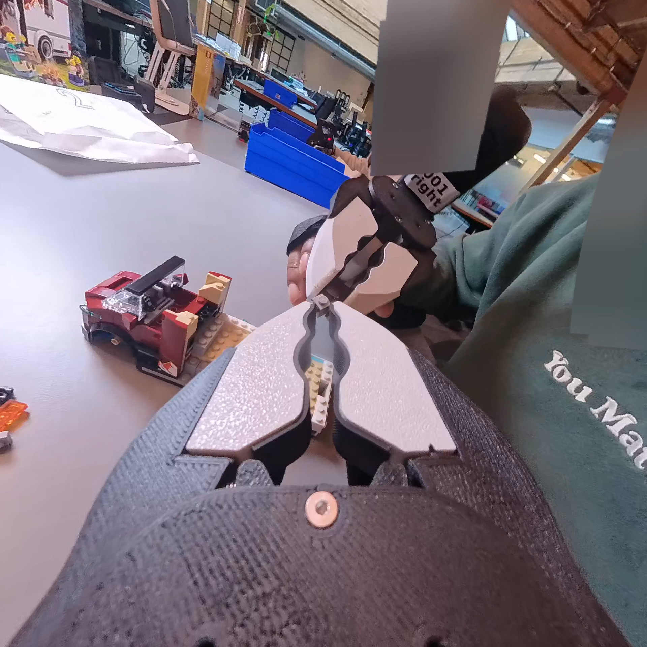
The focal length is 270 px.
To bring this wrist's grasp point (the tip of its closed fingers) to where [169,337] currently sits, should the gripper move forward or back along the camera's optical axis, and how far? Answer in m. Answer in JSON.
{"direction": "forward", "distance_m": 0.020}

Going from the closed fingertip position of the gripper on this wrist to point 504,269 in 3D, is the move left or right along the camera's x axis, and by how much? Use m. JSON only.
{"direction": "right", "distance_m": 0.204}

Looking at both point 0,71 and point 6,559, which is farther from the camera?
point 0,71

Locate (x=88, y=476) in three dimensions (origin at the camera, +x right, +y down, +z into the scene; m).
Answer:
(-0.119, 0.077, 0.137)

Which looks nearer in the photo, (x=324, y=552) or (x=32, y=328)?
(x=324, y=552)

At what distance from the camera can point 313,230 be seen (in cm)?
19.0

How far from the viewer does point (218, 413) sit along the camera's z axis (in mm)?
72

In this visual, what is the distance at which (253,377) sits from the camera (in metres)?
0.08

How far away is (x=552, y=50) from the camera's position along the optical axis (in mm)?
3885

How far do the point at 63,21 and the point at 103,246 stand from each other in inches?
17.35

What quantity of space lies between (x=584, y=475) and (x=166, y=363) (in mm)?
283

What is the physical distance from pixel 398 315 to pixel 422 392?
0.32m

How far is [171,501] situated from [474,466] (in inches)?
2.55

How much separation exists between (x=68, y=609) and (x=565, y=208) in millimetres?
393

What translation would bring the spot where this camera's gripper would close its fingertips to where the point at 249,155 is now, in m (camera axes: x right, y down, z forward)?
(-0.188, -0.419, 0.549)

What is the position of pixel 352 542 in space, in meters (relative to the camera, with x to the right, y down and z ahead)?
(0.005, 0.037, 0.046)

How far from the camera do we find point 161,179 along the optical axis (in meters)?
0.41

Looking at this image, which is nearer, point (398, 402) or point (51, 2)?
point (398, 402)

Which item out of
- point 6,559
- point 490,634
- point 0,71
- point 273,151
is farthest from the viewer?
point 273,151

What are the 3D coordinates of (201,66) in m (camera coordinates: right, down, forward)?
(-0.383, -0.806, 0.850)

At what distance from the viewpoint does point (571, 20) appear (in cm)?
366.1

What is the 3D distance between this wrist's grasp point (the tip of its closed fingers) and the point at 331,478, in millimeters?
125

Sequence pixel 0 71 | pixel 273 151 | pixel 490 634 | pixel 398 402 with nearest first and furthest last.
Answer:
pixel 490 634
pixel 398 402
pixel 0 71
pixel 273 151

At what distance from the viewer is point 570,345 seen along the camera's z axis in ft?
0.69

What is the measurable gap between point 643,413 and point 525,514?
188mm

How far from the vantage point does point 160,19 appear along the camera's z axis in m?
0.71

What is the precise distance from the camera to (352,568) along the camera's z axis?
4.3 centimetres
